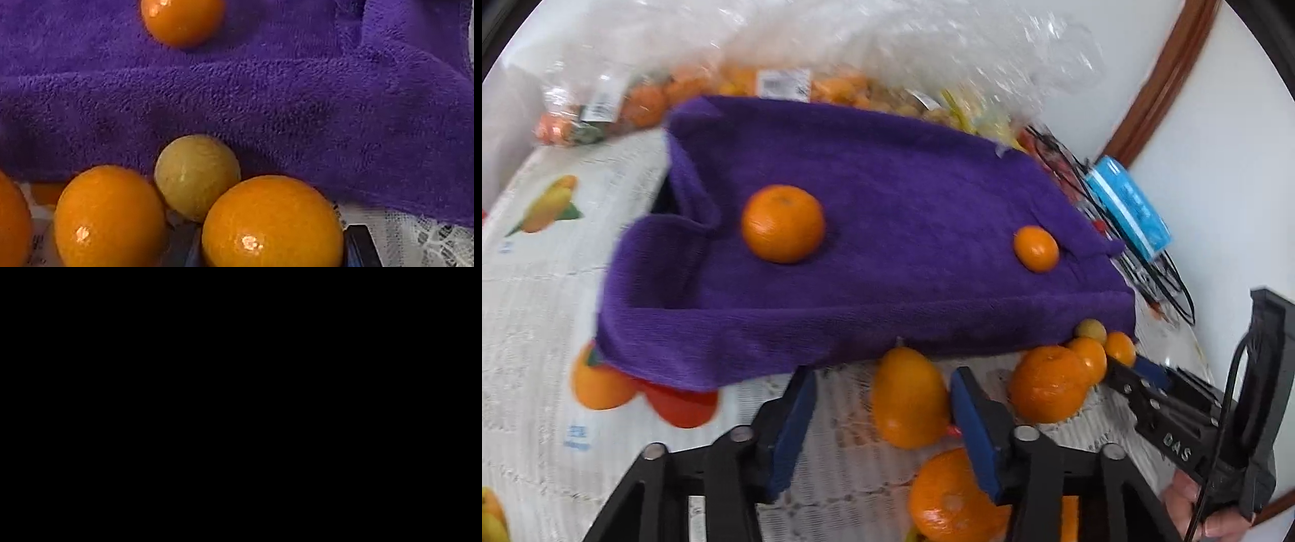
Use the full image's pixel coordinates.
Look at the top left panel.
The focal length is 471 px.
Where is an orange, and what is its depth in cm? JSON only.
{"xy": [273, 244], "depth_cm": 10.1}
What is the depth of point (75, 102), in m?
0.127
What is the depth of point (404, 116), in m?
0.117
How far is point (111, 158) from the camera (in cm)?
13.6
